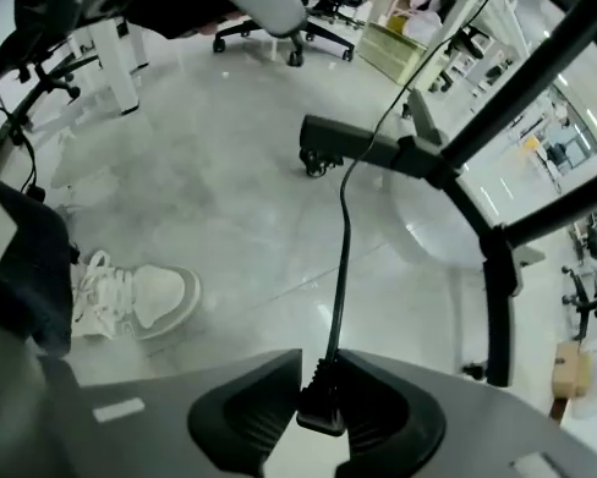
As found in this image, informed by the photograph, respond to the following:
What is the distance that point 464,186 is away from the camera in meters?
0.27

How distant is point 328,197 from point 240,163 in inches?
7.09

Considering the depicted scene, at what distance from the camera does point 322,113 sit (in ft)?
1.51

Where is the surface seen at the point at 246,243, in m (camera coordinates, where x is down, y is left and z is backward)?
(0.007, 0.080, -0.283)

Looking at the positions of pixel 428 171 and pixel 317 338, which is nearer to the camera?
pixel 317 338

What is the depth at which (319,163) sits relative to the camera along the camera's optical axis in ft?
1.08

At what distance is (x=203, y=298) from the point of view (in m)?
0.24

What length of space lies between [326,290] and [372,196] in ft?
0.74

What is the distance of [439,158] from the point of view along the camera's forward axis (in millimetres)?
264

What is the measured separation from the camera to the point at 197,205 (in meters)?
0.30

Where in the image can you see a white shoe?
(132, 297)

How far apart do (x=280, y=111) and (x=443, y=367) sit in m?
0.68

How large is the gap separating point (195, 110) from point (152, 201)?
0.27 m

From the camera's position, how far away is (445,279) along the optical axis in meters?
0.32

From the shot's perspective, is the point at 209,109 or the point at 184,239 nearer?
the point at 184,239

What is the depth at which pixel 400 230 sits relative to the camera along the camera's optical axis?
34.5 cm

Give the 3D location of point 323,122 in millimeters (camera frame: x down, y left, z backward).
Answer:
(-175, -34, -257)

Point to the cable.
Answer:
(344, 258)

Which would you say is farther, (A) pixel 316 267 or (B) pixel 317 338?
(A) pixel 316 267
